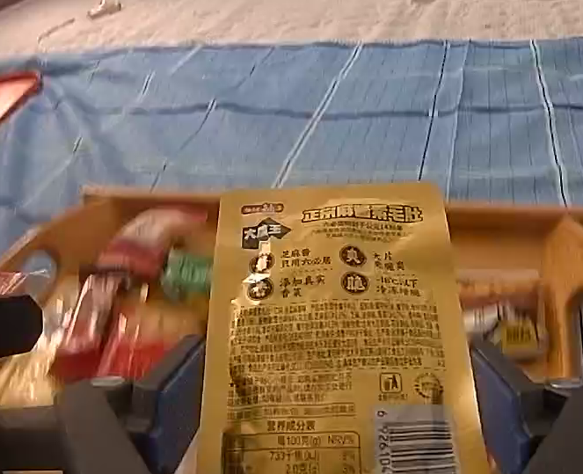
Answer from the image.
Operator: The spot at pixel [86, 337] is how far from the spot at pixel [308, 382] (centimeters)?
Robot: 23.3 centimeters
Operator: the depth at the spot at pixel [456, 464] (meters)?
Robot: 0.124 meters
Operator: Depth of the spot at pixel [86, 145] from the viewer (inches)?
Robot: 23.9 inches
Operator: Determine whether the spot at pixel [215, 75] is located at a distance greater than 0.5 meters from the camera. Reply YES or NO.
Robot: YES
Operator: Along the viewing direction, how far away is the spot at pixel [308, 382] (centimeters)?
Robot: 13.9 centimeters
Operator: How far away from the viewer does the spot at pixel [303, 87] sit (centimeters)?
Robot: 67.2 centimeters
